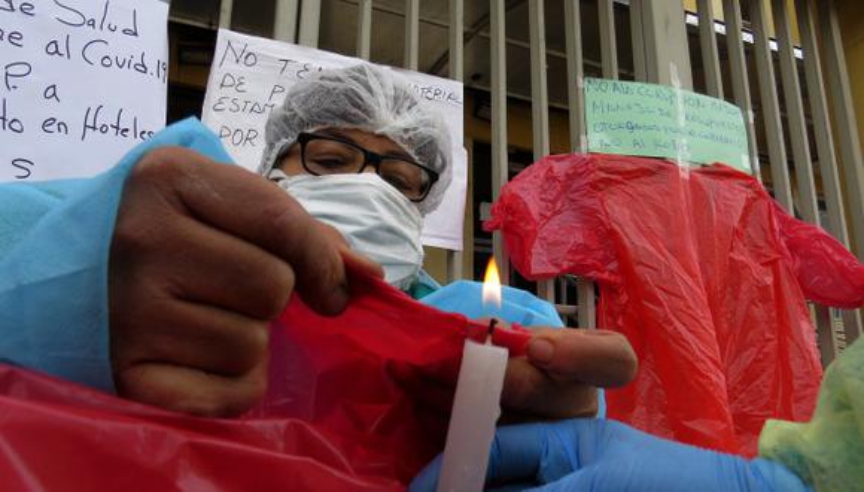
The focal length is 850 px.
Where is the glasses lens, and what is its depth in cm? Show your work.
Pixel: (331, 157)
Edges: (304, 154), (362, 161)
Apparent span = sqrt((362 - 304)^2 + (161 - 154)^2) = 58 px
Physical span ≈ 5.2 cm
Distance from the camera = focal length * physical span / apparent span = 850 * 5.2 / 58 = 76.2 cm
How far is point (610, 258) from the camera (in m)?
0.969
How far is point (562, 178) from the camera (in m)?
1.001
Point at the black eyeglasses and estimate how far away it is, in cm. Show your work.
Pixel: (359, 160)
Edges: (297, 140), (434, 184)
Apparent span = sqrt((434 - 297)^2 + (184 - 140)^2) = 144 px
Physical span ≈ 12.9 cm
Distance from the camera = focal length * physical span / apparent span = 850 * 12.9 / 144 = 76.1 cm
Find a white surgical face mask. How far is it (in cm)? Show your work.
Pixel: (365, 218)
Edges: (273, 170), (422, 258)
Apparent span = sqrt((422 - 273)^2 + (258 - 170)^2) = 173 px
Physical span ≈ 14.4 cm
Distance from the camera = focal length * physical span / apparent span = 850 * 14.4 / 173 = 70.8 cm
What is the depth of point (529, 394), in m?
0.452
